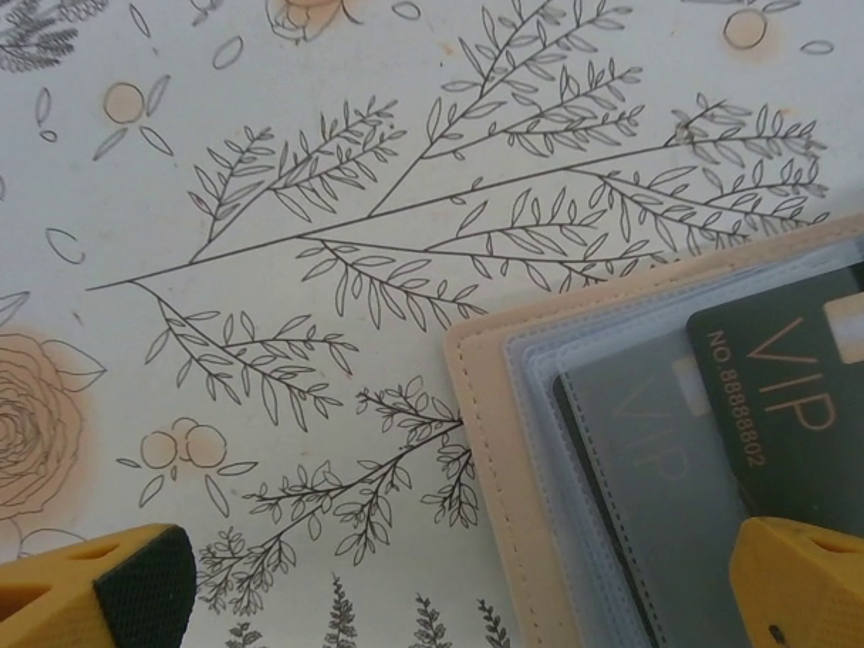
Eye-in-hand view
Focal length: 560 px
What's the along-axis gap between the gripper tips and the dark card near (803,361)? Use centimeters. 1.9 centimeters
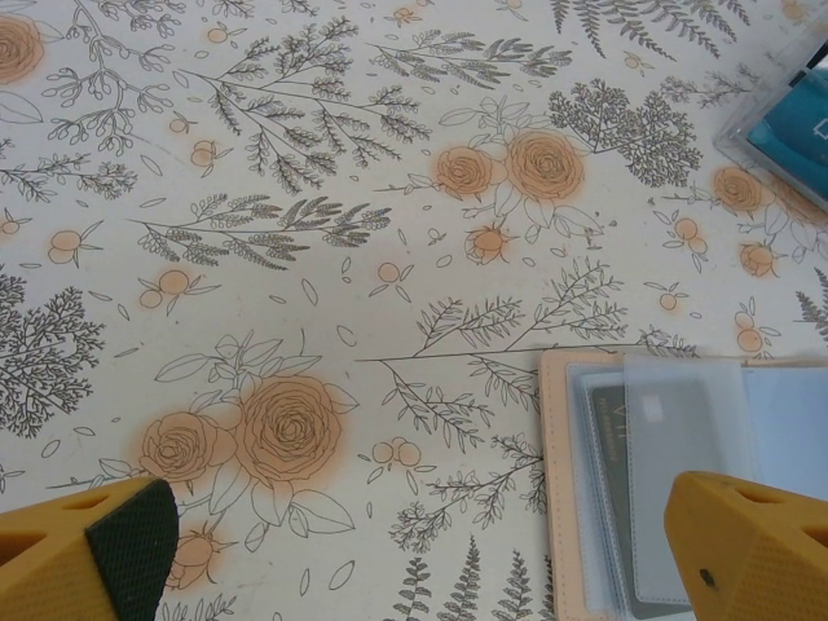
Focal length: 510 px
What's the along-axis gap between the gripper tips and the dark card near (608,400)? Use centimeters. 10.7 centimeters
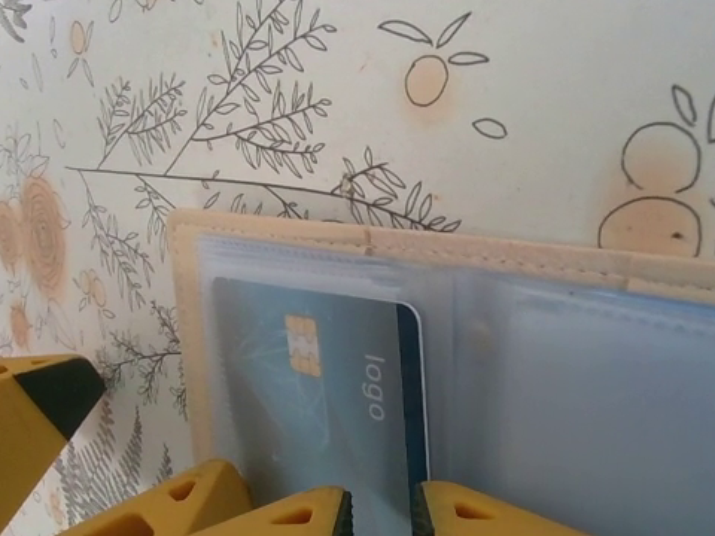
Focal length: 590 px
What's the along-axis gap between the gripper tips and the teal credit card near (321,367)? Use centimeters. 2.8 centimeters
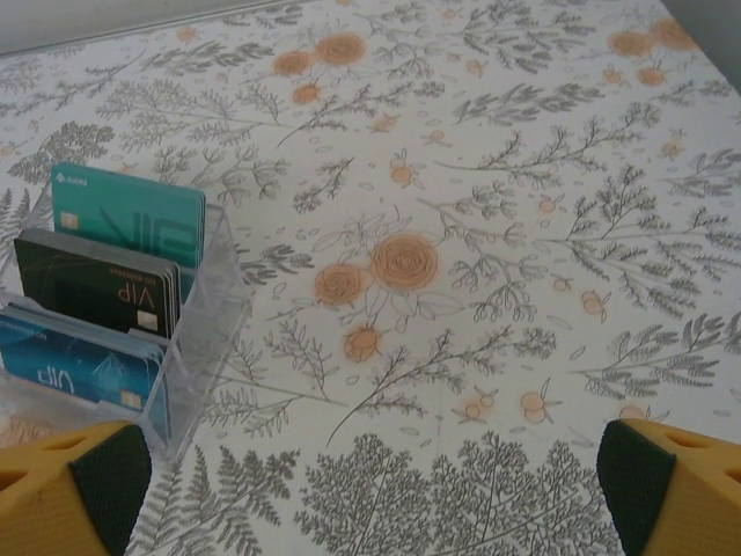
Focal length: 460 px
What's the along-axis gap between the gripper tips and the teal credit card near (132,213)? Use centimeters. 14.7 centimeters
